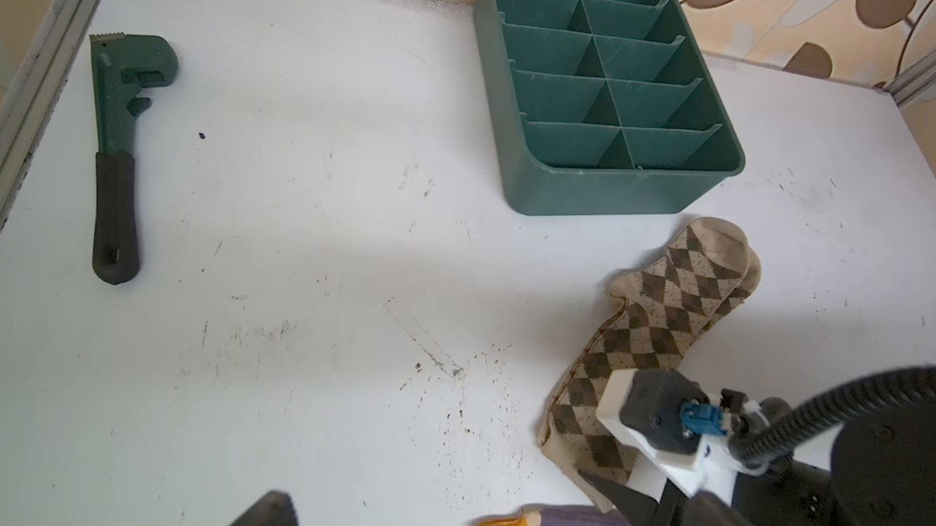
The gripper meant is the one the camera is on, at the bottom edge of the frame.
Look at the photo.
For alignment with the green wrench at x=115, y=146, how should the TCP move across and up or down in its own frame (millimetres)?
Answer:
Left 302 millimetres; up 39 millimetres.
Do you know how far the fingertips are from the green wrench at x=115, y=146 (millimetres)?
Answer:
About 413 millimetres.
